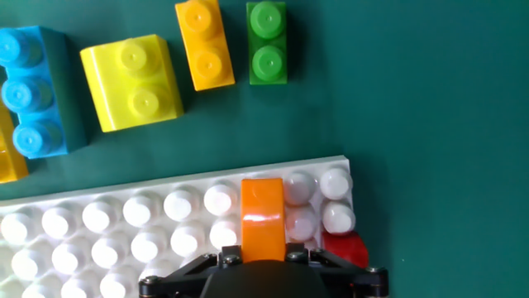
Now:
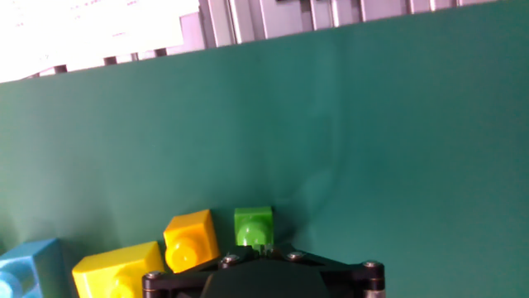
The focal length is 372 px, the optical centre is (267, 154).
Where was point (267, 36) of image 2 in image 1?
out of view
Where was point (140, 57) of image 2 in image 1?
out of view
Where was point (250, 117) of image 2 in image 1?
out of view
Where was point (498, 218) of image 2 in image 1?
[511, 30]
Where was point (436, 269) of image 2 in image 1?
[449, 82]
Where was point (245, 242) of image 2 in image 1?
[259, 19]
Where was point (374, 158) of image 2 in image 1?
out of view
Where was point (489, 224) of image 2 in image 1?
[502, 35]
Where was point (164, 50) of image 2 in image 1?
out of view
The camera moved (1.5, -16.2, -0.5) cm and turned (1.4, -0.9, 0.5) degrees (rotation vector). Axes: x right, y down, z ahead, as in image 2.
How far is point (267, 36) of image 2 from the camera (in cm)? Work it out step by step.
Match in image 1: out of view, so can't triangulate
Depth by eye ≈ 30.1 cm
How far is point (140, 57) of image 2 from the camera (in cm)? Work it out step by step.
Match in image 1: out of view, so can't triangulate
Depth by eye ≈ 29.9 cm
